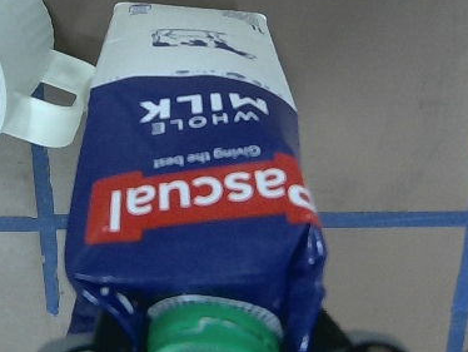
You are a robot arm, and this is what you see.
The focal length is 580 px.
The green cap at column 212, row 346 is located 38 millimetres from the end effector's fingertips.
